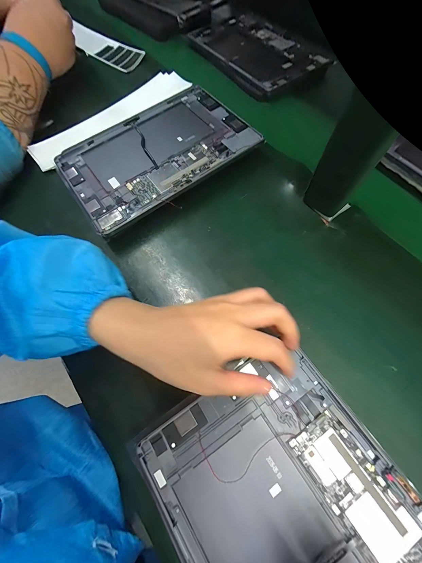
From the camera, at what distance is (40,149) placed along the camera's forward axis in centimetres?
37.4

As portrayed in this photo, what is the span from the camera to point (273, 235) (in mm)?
303

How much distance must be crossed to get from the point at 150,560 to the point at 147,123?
0.584 meters

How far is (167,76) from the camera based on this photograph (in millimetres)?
445

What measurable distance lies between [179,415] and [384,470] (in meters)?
0.167

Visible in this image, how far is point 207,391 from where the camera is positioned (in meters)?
0.176

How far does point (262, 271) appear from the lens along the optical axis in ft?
0.929

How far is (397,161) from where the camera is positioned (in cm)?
32.3

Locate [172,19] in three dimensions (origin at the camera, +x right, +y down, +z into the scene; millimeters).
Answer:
(-82, -559, 498)

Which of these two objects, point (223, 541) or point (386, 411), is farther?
point (386, 411)

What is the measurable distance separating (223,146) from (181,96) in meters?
0.143

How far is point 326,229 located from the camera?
0.978ft

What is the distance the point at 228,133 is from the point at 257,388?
338 millimetres

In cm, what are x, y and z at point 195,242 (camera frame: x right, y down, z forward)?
(-2.0, -5.0, 30.3)

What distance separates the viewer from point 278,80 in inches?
16.70

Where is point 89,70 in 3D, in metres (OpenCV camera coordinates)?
(-0.234, -0.406, 0.450)

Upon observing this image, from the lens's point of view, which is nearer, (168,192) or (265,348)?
(265,348)

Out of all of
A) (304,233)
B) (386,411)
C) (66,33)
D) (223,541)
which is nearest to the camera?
(223,541)

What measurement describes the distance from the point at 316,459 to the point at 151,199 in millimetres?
319

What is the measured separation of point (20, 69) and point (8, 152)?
0.129 meters

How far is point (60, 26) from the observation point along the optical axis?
47.1cm

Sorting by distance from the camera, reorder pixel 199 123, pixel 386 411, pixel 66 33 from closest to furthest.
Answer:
1. pixel 386 411
2. pixel 199 123
3. pixel 66 33

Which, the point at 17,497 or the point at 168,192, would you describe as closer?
the point at 17,497
